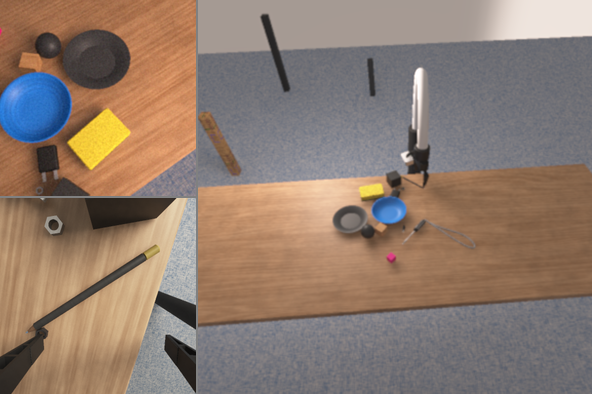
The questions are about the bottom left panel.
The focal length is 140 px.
Q1. Could you work out the distance between the nut at <43, 331> and the pen at <96, 288>? Use a full sentence.
A1. The distance of the nut at <43, 331> from the pen at <96, 288> is about 6.2 cm.

Q2. What depth would a depth sensor at the camera report for the pen at <96, 288>? Use a full sentence.
A2. The scene depth at the pen at <96, 288> is 12.2 cm.

Q3. How much distance separates the camera from the nut at <43, 331>? Use a full sentence.
A3. The estimated depth of the nut at <43, 331> from the camera is 13.3 cm.

Q4. Distance of the surface at <83, 266> from the lens? Use a full sentence.
A4. From the lens, the surface at <83, 266> is about 12.6 cm away.

Q5. How far does the surface at <72, 340> lie from the point of view of this shot? Use a full sentence.
A5. The photo places the surface at <72, 340> at a depth of 13.9 cm.

Q6. What's the distance from my viewpoint to the surface at <115, 266>? Use a full sentence.
A6. The distance from the camera to the surface at <115, 266> comes out to 12.5 cm.

